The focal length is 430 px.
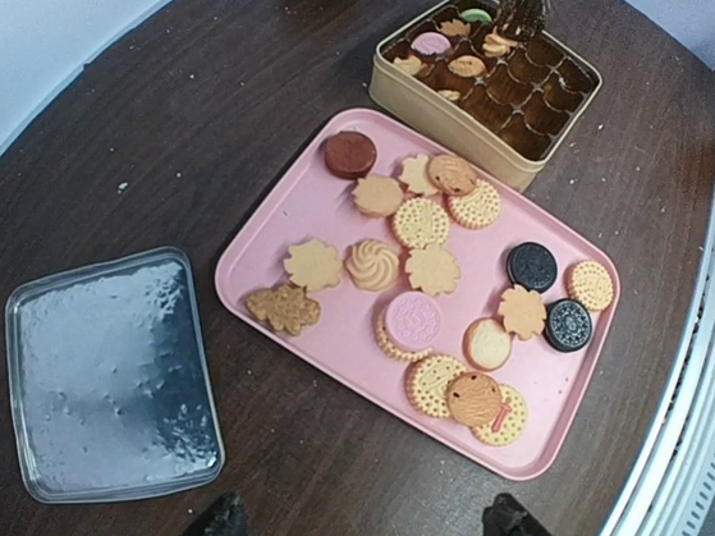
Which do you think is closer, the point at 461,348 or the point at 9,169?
the point at 461,348

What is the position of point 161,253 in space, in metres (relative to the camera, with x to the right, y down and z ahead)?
(-0.160, -0.013, 0.329)

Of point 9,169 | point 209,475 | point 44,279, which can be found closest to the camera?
point 209,475

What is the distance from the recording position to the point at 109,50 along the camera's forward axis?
40.8 centimetres

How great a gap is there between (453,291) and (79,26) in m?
0.501

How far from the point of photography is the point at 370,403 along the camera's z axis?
1.012 ft

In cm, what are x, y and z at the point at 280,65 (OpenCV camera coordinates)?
(-7.9, -20.9, 40.9)

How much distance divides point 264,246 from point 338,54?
9.09 inches

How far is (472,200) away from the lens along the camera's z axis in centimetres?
35.6

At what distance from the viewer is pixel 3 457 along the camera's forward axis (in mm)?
260

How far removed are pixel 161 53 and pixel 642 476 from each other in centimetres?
65.0

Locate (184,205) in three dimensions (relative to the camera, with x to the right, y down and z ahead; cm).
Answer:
(-14.8, -5.5, 34.9)

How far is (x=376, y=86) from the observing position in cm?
38.2

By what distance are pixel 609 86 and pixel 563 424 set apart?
419mm

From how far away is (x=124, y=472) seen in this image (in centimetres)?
27.0

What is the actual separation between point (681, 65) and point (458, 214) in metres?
0.541

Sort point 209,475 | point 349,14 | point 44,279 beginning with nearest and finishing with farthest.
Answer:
point 209,475 < point 44,279 < point 349,14

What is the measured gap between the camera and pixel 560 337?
1.062ft

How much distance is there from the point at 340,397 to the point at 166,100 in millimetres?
330

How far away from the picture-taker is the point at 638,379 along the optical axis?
1.087ft

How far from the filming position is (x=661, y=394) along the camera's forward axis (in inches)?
12.92

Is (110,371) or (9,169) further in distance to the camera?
(9,169)

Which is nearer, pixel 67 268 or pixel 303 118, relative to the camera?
pixel 67 268
